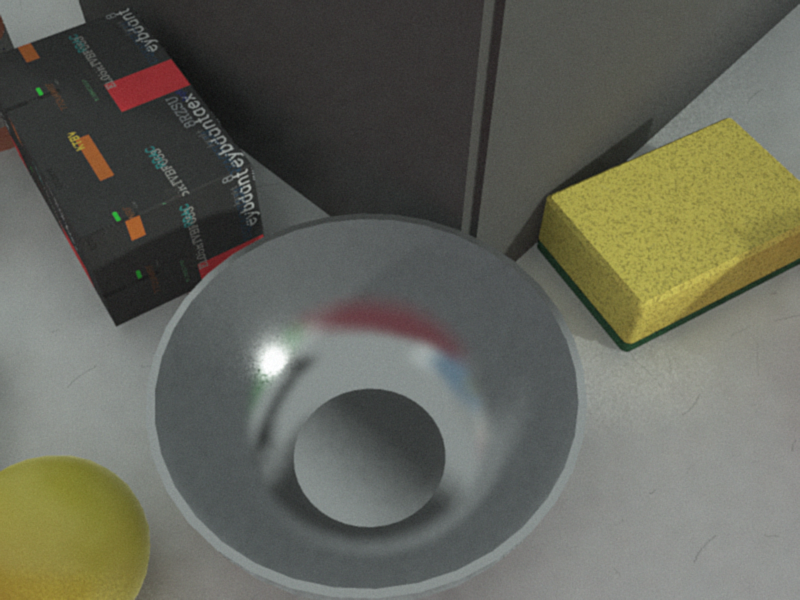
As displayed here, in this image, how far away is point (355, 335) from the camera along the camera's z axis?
40.4 cm

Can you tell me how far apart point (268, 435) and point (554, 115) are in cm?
17.5

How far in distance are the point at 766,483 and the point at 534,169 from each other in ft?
0.527

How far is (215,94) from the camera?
1.541 feet

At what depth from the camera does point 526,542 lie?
0.366m

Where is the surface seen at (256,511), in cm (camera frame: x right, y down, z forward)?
(-5.5, 8.1, 35.7)

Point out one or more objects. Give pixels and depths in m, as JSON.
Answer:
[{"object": "bowl", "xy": [366, 407], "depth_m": 0.396}]

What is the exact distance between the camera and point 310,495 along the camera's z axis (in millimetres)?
373

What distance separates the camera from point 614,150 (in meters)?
0.461

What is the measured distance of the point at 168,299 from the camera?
42.9 cm

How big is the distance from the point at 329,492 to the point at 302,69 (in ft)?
0.579

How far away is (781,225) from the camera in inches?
16.29

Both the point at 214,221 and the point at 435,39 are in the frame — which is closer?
the point at 435,39

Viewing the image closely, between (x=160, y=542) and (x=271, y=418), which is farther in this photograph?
(x=271, y=418)

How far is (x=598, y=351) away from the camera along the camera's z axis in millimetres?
418

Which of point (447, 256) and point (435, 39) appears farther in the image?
point (447, 256)

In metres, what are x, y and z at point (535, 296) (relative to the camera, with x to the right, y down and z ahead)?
(0.052, -0.001, 0.359)

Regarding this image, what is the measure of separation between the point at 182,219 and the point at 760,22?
1.124ft
